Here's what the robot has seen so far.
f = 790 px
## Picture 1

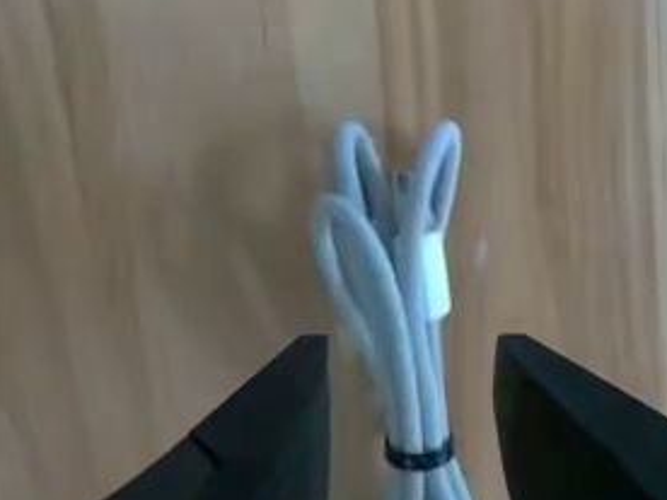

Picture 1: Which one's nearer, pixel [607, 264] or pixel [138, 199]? pixel [138, 199]
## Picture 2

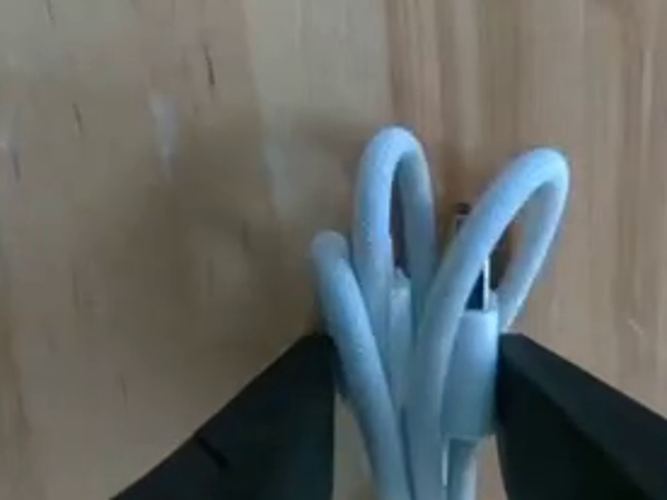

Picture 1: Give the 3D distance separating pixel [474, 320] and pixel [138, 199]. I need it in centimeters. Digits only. 7.7
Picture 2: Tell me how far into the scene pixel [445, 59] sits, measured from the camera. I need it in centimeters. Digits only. 10.1
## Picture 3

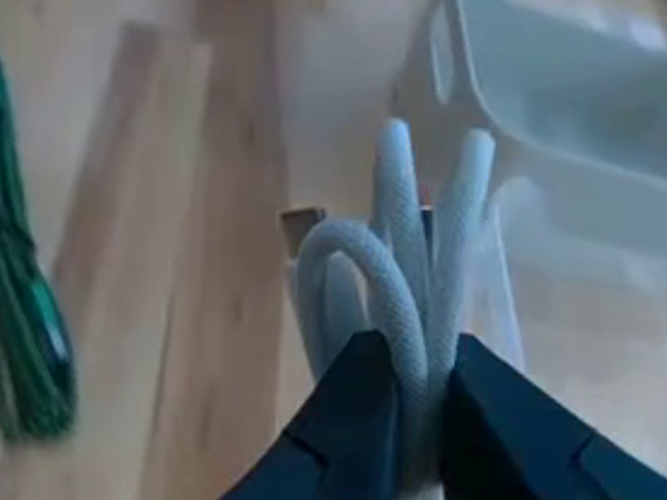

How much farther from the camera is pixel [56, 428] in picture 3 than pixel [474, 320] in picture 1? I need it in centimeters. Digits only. 7.4
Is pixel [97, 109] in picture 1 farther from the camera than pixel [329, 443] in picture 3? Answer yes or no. yes
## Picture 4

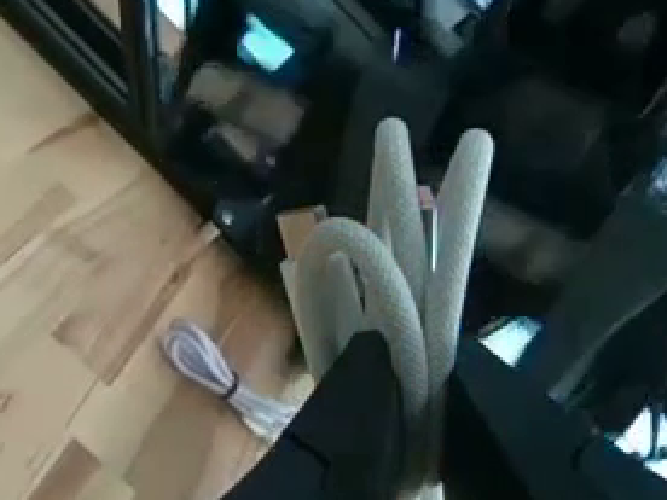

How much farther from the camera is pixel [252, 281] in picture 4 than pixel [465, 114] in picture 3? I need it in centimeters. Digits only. 27.8
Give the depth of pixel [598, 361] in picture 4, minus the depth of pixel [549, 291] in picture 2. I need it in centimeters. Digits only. 5.5
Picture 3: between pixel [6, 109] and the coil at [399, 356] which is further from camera pixel [6, 109]
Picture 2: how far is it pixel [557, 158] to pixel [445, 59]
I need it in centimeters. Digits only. 2.0
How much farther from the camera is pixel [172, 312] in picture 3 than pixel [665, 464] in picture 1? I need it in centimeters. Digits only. 22.9
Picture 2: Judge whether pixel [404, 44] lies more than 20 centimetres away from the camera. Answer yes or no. no
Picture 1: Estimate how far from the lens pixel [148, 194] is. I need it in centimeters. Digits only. 15.3
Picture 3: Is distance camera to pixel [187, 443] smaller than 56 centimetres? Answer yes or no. yes
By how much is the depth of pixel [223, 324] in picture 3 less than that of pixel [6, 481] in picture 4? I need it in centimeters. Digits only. 6.6
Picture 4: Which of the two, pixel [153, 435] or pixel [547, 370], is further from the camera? pixel [153, 435]
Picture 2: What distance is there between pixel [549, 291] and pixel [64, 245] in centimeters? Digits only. 6.8
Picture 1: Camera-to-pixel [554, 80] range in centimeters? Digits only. 16.7
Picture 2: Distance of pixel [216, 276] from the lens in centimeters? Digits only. 10.5
